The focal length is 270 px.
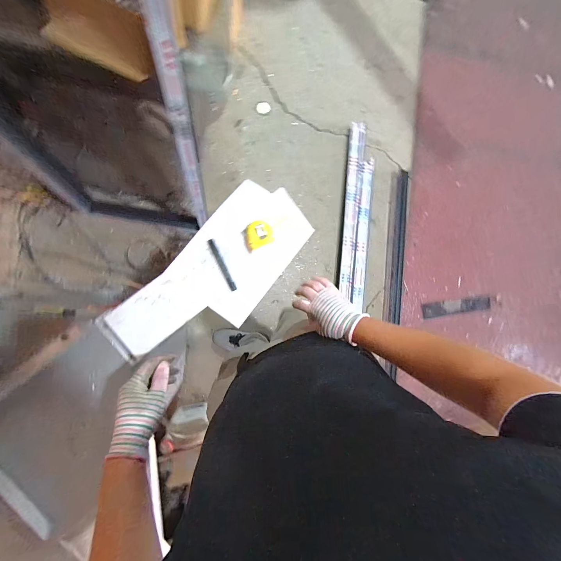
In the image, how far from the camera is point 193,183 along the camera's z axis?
2.897 feet

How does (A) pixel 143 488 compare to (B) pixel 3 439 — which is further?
(B) pixel 3 439

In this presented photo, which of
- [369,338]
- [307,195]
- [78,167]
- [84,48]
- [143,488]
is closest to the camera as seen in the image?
[143,488]

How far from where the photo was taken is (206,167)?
132.8 centimetres

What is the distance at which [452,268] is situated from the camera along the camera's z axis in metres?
1.56

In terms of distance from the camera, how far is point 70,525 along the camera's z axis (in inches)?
20.95

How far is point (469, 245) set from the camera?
1582 millimetres

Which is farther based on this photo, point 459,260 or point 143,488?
point 459,260

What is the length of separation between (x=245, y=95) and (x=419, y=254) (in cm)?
130.8

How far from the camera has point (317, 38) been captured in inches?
60.76

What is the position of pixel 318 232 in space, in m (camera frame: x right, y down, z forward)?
(0.216, -0.273, 1.503)

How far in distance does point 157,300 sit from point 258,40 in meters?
1.71

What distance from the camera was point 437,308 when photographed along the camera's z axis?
5.057 feet

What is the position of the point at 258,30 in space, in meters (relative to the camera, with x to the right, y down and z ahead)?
(-0.123, -1.412, 1.500)

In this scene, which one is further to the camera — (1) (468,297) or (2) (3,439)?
(1) (468,297)

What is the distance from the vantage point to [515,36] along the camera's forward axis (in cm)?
157.7

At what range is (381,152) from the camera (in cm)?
155.2

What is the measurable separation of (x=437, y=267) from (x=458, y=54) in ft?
4.27

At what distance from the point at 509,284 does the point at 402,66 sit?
1441mm

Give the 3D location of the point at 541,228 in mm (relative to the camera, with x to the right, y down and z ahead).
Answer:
(1626, -325, 1656)

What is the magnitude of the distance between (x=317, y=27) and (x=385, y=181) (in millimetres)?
966

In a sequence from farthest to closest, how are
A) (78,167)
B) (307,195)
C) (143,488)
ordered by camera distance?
(307,195)
(78,167)
(143,488)

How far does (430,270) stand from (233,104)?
142.1 centimetres
